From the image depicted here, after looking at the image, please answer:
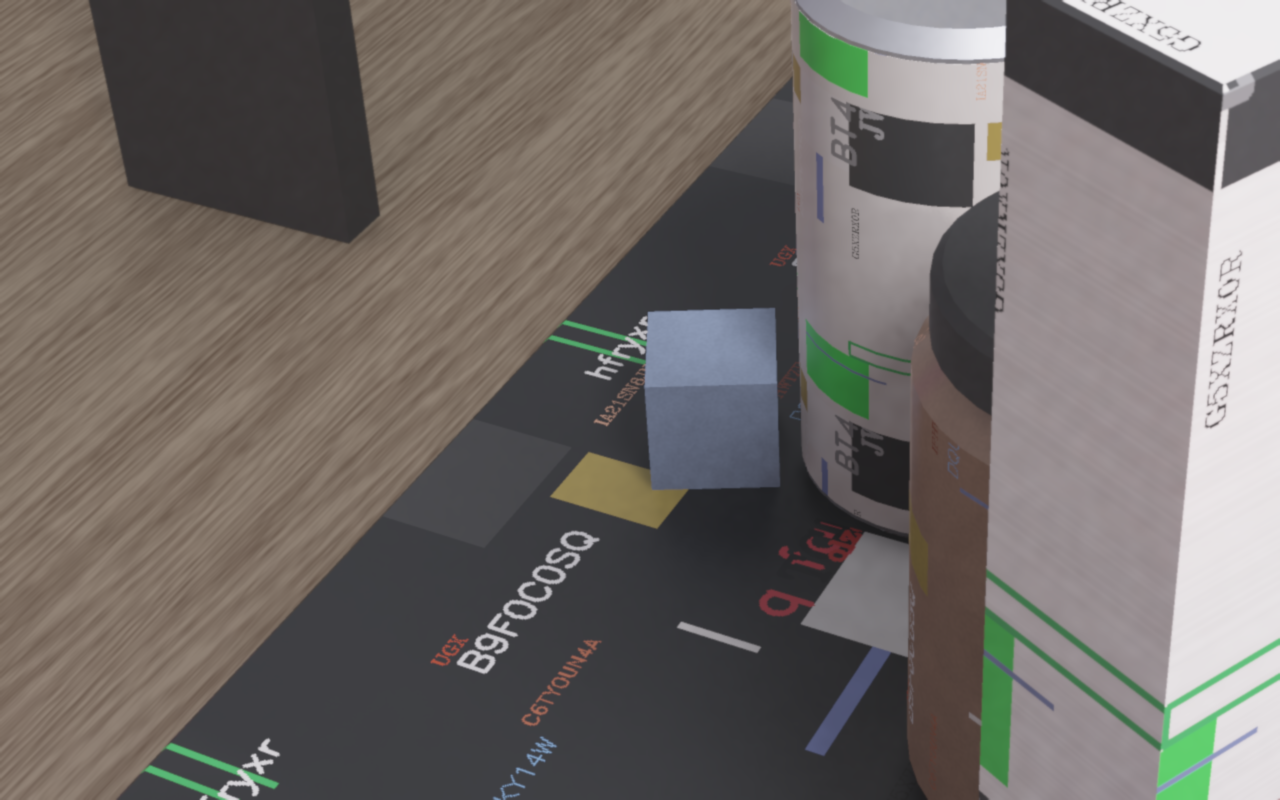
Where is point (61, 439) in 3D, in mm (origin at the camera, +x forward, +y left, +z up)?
(1981, 464, -32)

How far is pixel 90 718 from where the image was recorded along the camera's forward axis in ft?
5.641

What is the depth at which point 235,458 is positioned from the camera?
1.948m

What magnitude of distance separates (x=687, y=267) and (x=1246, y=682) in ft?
0.966

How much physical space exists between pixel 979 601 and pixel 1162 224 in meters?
0.135

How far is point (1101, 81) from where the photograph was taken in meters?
0.286

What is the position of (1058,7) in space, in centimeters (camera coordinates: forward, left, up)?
(28.7, -4.9, 4.6)

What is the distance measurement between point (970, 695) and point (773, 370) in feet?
0.396

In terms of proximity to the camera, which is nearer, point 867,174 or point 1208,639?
point 1208,639

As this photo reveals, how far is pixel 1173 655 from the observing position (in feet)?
1.048

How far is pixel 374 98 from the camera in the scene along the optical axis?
2.394 meters

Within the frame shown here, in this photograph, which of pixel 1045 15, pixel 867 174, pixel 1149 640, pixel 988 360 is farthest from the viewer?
pixel 867 174

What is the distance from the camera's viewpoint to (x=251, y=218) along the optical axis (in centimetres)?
223.0

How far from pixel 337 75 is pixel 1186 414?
185.2 cm

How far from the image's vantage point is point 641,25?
8.142ft

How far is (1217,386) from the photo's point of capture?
0.971 feet

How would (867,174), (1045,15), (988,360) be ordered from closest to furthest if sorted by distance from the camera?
1. (1045,15)
2. (988,360)
3. (867,174)

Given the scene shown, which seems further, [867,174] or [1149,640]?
[867,174]

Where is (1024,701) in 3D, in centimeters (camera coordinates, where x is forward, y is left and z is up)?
(35.4, -5.5, -4.3)

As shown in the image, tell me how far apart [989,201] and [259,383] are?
5.421 ft

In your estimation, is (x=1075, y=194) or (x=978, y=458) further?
(x=978, y=458)

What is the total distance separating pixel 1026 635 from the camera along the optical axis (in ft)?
1.136

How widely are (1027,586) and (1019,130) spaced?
0.071 metres
